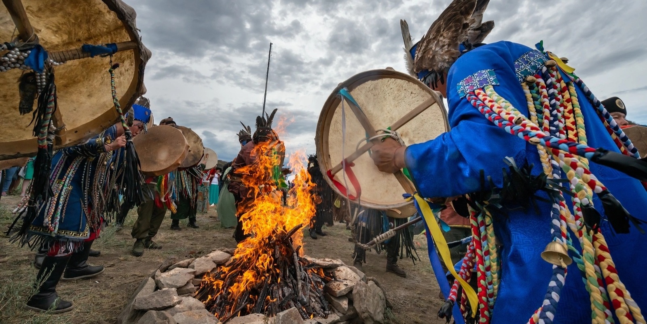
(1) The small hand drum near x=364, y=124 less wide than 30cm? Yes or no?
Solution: no
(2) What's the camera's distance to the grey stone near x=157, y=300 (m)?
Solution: 2.011m
